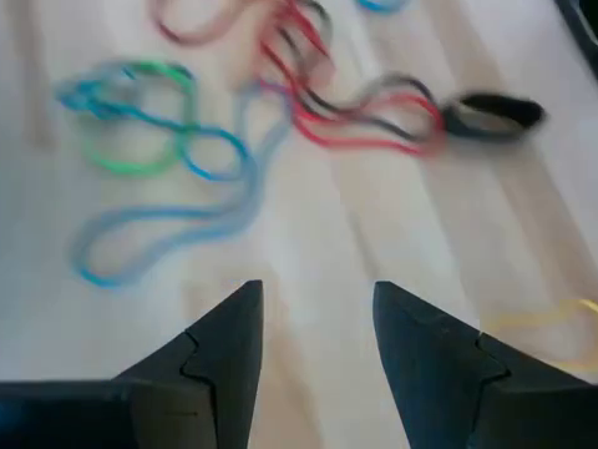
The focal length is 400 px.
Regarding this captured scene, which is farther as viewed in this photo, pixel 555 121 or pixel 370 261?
pixel 555 121

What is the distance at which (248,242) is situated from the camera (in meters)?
0.192

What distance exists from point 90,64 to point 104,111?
0.031m

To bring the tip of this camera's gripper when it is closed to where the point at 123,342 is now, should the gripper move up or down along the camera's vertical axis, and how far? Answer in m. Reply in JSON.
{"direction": "down", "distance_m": 0.031}

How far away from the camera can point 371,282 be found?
0.197 metres

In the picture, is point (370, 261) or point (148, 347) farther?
point (370, 261)

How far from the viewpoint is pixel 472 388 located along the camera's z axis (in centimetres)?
6.2

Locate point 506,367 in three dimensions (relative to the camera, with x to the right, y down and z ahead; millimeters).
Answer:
(32, 22, 63)

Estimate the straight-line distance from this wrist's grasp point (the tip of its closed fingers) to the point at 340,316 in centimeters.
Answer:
8.4

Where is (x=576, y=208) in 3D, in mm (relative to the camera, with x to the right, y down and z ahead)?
(155, -9, 229)

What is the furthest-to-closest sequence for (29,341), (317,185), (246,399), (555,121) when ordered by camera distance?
(555,121) → (317,185) → (29,341) → (246,399)

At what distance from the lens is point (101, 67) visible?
20.5 centimetres

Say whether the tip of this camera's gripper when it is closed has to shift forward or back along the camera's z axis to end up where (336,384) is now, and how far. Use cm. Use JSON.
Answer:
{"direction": "forward", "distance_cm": 7.0}

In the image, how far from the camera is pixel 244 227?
0.194 m

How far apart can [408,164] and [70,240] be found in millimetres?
172

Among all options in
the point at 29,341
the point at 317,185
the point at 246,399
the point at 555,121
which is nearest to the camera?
the point at 246,399

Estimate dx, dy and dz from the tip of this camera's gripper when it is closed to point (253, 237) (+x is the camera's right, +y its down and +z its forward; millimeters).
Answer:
(-28, -14, 83)

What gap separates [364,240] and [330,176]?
0.121 feet

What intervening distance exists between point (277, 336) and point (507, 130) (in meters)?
0.162

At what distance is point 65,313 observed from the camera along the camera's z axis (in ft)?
0.555

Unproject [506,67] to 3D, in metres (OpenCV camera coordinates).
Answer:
(0.127, -0.096, 0.251)

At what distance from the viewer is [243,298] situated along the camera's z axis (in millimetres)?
91

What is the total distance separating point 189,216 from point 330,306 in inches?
3.11

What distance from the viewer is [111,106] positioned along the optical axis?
7.73 inches

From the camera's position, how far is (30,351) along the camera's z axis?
6.40 inches

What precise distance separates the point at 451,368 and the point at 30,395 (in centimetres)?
6.0

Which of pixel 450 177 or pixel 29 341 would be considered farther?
pixel 450 177
